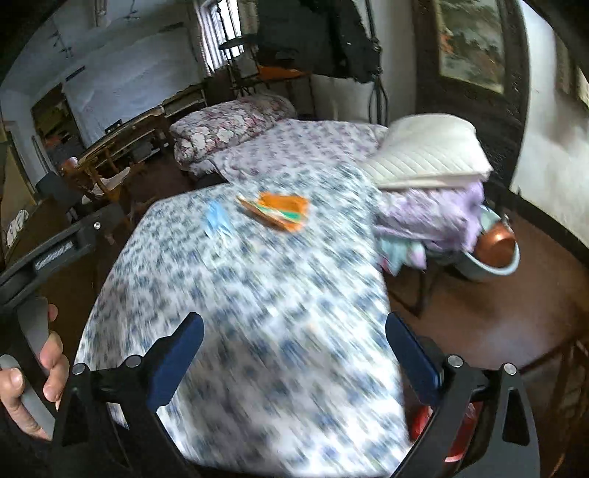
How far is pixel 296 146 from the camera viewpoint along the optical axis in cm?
105.3

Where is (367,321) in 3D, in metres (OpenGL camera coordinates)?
(0.073, -0.072, -0.215)

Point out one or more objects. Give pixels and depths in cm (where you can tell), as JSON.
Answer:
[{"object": "red trash basket", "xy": [465, 431]}, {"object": "copper pan", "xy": [496, 250]}, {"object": "orange wrapper", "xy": [282, 209], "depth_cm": 34.6}, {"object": "blue-flowered sheet", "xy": [257, 301], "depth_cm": 25.5}, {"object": "cream pillow", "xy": [426, 151], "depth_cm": 44.6}]

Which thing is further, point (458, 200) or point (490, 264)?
point (490, 264)

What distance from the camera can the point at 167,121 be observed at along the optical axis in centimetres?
148.9

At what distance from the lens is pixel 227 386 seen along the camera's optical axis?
0.625 feet

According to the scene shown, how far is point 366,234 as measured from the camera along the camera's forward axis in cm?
30.0

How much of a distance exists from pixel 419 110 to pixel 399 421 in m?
1.241

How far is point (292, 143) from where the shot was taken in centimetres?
111.7

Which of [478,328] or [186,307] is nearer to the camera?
[186,307]

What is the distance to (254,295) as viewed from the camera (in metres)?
0.262

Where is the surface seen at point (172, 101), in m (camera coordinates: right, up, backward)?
(-1.768, 2.139, -2.360)

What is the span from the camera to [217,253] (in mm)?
324

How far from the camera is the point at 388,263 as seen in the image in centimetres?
56.7

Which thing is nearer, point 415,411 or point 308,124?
point 415,411

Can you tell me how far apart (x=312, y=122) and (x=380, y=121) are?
414mm

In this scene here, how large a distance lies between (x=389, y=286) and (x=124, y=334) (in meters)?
0.801

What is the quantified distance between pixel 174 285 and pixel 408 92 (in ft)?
4.528
